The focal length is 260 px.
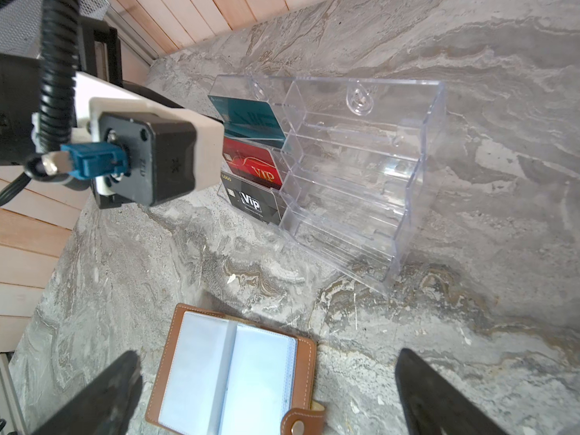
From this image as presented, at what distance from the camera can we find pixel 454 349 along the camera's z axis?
0.183m

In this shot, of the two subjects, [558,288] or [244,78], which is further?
[244,78]

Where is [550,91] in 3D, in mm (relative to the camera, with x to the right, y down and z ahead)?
(187, -85, 207)

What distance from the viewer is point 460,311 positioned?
0.188 m

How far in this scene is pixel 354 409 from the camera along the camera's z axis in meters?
0.197

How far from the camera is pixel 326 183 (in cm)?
26.8

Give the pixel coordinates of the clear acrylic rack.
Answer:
(355, 167)

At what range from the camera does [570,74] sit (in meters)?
0.205

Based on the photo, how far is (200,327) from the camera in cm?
25.4

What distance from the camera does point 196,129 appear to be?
109mm

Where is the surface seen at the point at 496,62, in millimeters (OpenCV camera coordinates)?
(169, -120, 231)

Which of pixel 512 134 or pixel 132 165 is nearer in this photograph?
pixel 132 165

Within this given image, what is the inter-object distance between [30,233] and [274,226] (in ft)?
1.987

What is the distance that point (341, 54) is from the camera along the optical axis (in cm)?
31.8

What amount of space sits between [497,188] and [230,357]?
25.1 centimetres

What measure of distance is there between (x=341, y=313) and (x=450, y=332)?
7.5cm

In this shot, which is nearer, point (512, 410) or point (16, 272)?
point (512, 410)

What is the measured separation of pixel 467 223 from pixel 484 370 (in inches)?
3.53
